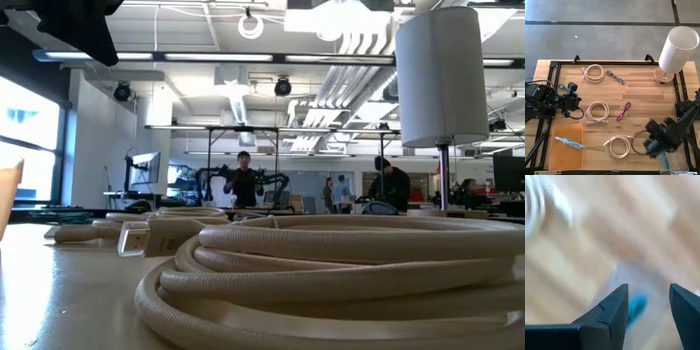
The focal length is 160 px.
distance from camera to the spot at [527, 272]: 0.268 m
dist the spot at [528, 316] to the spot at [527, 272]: 0.073 m
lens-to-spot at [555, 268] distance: 0.269 m
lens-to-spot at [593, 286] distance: 0.275 m
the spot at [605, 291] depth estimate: 0.277 m
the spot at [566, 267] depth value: 0.269 m
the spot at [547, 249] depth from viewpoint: 0.264 m
